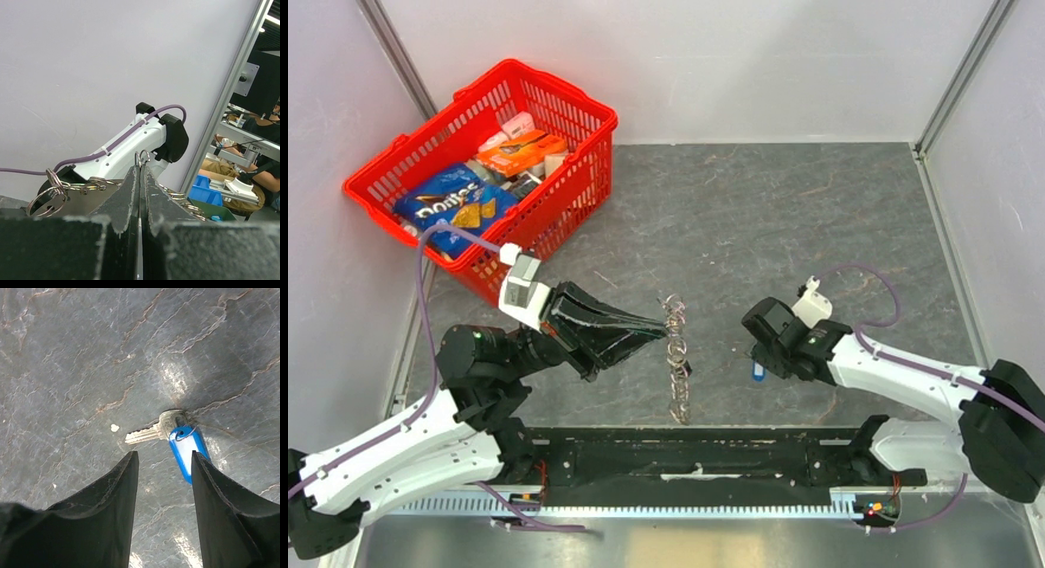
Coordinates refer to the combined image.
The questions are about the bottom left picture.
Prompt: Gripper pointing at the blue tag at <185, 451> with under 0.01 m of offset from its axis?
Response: no

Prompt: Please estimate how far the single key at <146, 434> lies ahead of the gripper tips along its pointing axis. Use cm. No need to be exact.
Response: 3 cm

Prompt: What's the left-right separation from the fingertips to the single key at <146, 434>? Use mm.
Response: 13 mm left

